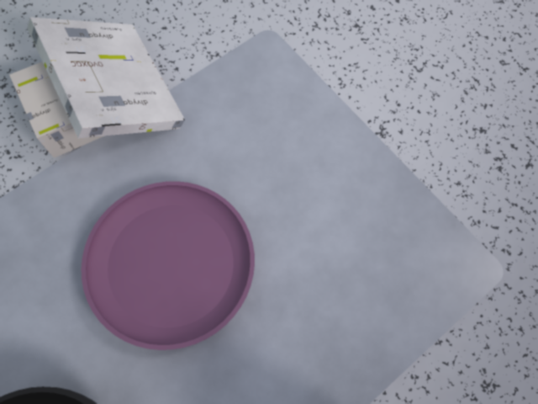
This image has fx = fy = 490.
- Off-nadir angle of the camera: 20°
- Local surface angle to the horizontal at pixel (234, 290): 26°
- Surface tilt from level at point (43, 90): 0°
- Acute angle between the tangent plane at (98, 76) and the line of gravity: 57°
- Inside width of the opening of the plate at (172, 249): 151 mm
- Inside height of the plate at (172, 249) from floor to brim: 13 mm
